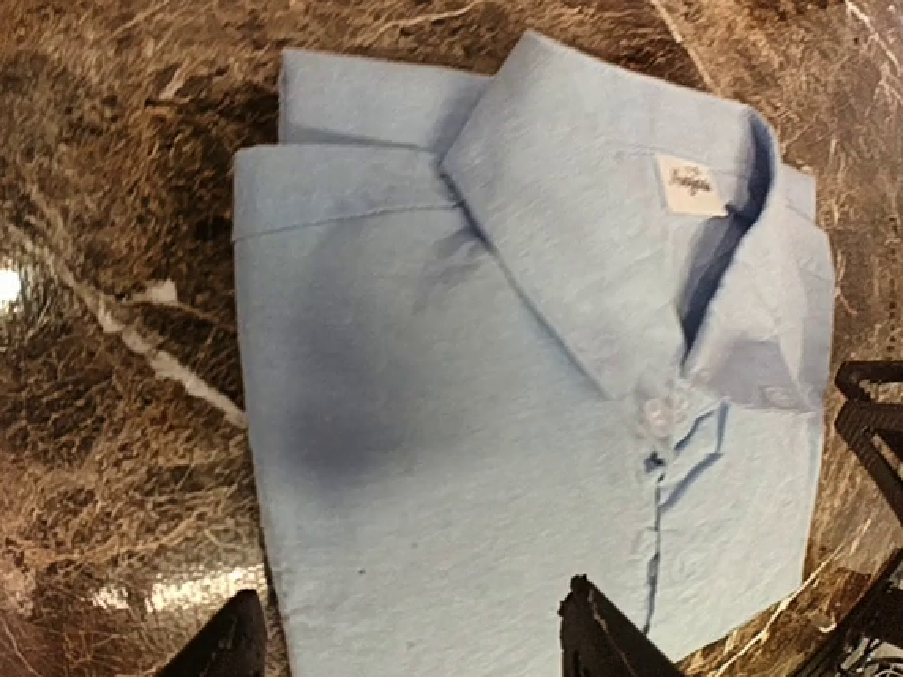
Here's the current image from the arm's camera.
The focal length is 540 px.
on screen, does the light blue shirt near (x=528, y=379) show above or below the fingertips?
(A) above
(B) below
A
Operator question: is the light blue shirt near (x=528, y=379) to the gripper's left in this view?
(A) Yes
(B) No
B
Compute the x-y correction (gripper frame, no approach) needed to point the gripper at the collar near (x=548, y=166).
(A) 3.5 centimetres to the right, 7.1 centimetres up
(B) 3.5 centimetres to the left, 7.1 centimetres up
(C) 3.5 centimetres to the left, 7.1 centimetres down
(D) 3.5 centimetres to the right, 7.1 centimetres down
A
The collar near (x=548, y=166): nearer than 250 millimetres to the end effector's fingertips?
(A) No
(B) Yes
B
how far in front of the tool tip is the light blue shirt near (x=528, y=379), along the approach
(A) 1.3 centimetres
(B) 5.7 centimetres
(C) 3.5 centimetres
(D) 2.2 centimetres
B
